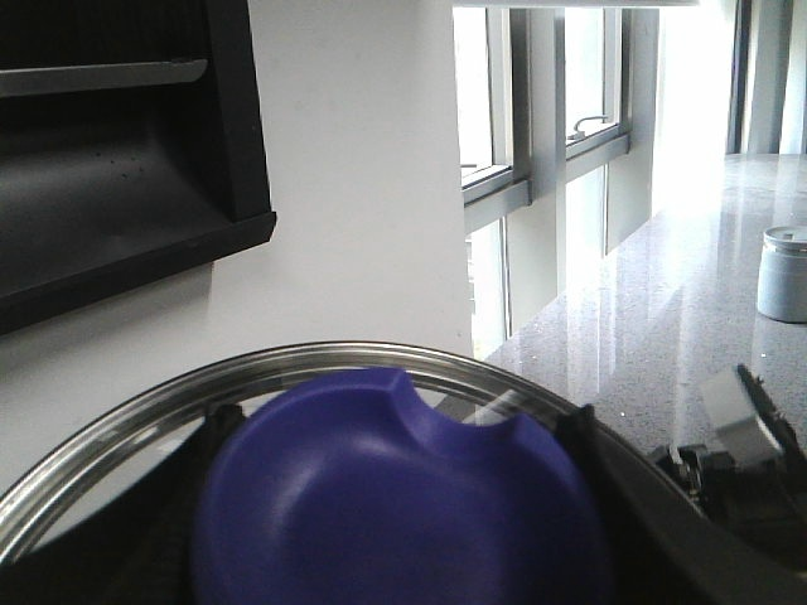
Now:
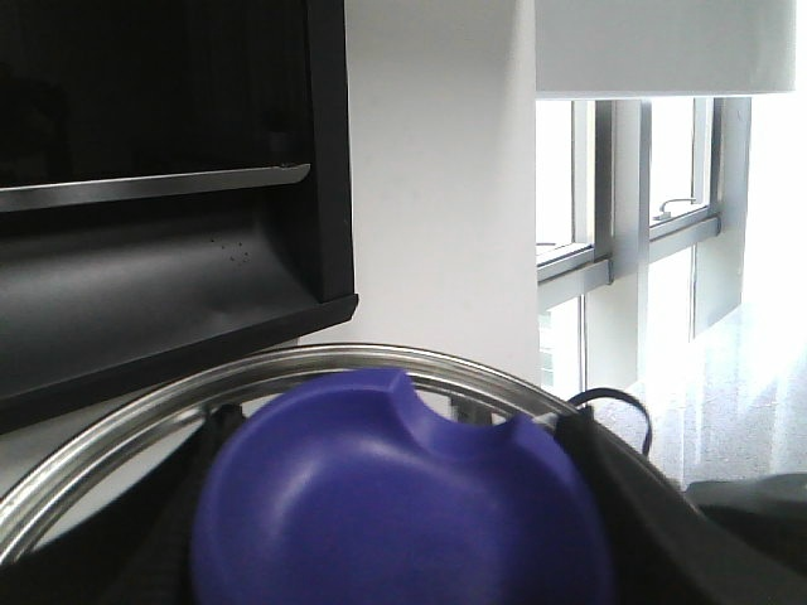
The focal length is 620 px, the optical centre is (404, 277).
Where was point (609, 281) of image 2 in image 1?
[529, 202]
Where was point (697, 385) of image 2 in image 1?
[616, 293]
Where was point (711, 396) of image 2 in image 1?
[629, 304]
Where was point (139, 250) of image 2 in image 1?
[6, 165]
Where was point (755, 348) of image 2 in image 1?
[667, 256]
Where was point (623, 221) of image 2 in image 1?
[540, 141]
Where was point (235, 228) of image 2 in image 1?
[124, 139]
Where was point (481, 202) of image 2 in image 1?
[401, 113]
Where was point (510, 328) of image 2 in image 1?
[437, 247]
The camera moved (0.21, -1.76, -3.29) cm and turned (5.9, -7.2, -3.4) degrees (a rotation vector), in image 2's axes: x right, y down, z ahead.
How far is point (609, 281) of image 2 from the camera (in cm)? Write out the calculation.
In image 1: (529, 202)
Lens distortion: small
Corrected for the turn = (529, 202) rotated by (-5.9, 7.2, 3.4) degrees = (614, 275)
Disparity in y = 275 − 281 = -6 px, too small to triangulate
Depth by eye ≈ 174.0 cm
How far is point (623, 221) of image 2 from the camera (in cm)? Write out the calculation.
In image 1: (540, 141)
Lens distortion: small
Corrected for the turn = (540, 141) rotated by (-5.9, 7.2, 3.4) degrees = (628, 214)
Disparity in y = 214 − 221 = -7 px, too small to triangulate
Depth by eye ≈ 167.8 cm
